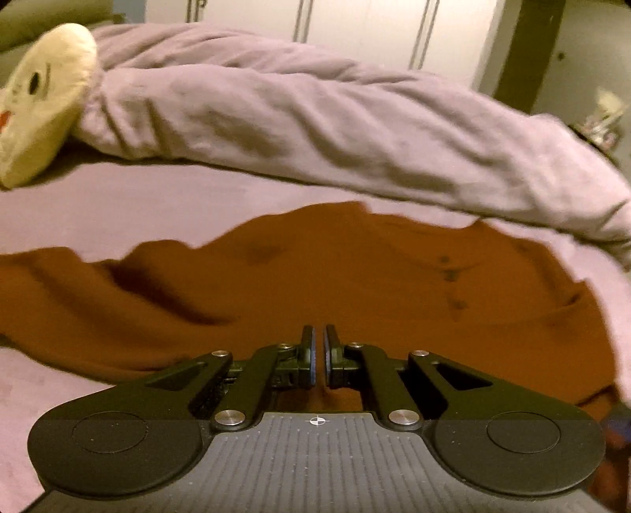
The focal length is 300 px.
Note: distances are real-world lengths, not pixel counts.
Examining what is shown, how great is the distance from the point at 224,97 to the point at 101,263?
0.271m

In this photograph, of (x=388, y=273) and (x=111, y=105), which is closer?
(x=388, y=273)

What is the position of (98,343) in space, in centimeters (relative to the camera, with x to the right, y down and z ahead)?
(-16.6, 6.3, 17.5)

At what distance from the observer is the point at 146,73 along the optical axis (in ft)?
1.141

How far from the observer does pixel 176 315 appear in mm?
207

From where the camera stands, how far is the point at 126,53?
449mm

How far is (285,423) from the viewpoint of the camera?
60mm

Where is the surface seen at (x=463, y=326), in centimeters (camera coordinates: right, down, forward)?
(13.9, 6.1, 24.4)

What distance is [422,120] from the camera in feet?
1.259

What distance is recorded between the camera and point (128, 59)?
1.475 ft

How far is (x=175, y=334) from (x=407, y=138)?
372 millimetres

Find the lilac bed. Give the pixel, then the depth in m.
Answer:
(118,205), 0.307 m

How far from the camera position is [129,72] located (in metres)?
0.350

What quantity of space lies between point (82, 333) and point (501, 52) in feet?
13.748

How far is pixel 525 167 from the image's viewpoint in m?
0.370

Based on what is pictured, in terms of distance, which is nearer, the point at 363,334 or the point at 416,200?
the point at 363,334

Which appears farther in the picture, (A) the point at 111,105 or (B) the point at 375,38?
(B) the point at 375,38

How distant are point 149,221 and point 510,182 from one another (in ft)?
1.683
